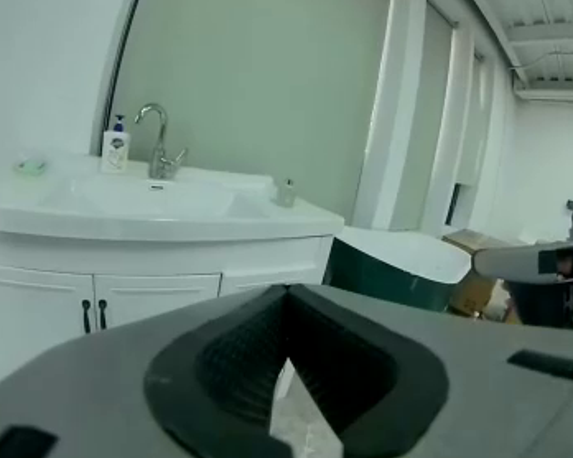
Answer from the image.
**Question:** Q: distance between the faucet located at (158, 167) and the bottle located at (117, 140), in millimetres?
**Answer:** 172 millimetres

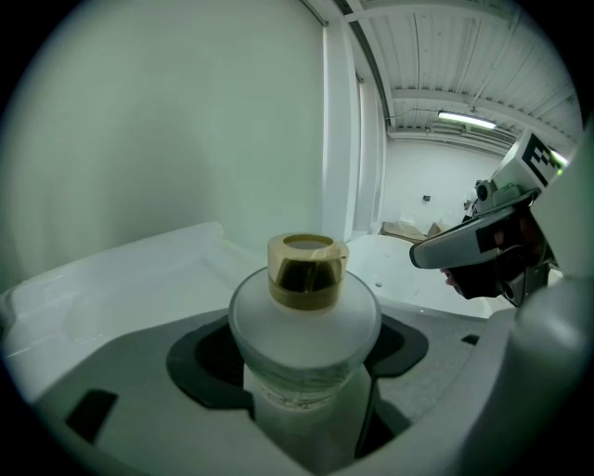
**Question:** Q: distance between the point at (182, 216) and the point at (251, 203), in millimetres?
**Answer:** 241 millimetres

